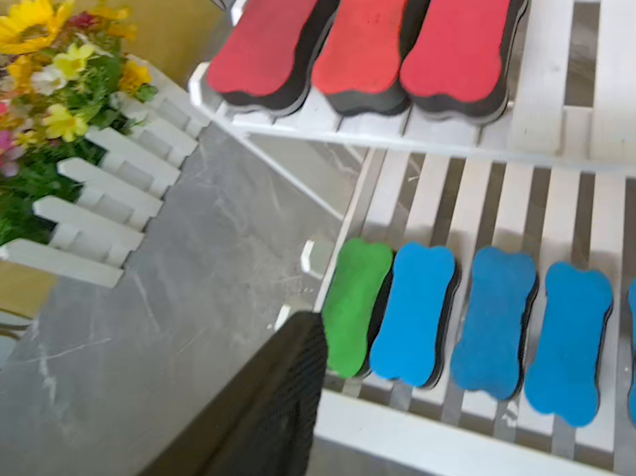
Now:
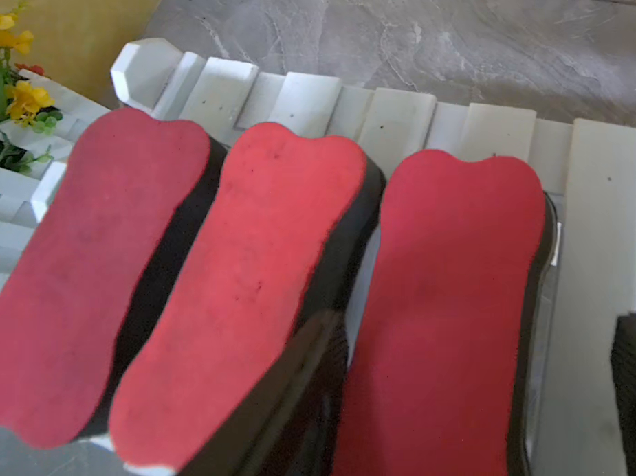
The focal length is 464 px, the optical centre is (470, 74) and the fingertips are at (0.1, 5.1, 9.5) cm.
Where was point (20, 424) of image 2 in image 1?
[249, 85]
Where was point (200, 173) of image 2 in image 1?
out of view
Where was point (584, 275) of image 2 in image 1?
[542, 18]
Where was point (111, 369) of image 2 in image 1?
[294, 63]
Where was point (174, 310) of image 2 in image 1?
[335, 32]
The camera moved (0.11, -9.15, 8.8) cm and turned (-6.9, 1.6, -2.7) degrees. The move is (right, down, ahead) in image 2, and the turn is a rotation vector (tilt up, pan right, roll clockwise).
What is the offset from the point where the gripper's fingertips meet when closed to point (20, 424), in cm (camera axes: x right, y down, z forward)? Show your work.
In image 1: (249, 85)
Lens distortion: small
Corrected for the turn = (249, 85) rotated by (6.9, -1.6, 2.7) degrees = (233, 18)
Shift in y = 18 - 424 = -406 px
Pixels from centre = 18 - 74 = -56 px
Depth = (focal length × move down - pixels from centre × move ahead) / shift = (464 × (-9.15) - (-56) × 8.8) / (-406) = (-4245.6 - (-492.8)) / (-406) = -3752.8 / (-406) = 9.2 cm
Right of the camera ≈ -8.9 cm
Down from the camera ≈ 6.5 cm
Offset = (right, down, depth) - fingertips = (-8.9, 6.5, 9.2) - (0.1, 5.1, 9.5) = (-9.0, 1.4, -0.3) cm
Would the fingertips close on that exact spot? no
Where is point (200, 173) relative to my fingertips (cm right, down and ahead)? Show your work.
In image 1: out of view, so can't triangulate
Estimated depth ≈ 12.1 cm
Right of the camera ≈ -7.1 cm
Down from the camera ≈ 2.4 cm
Offset = (right, down, depth) - fingertips = (-7.1, 2.4, 12.1) - (0.1, 5.1, 9.5) = (-7.2, -2.7, 2.6) cm
Would the fingertips close on that exact spot? no
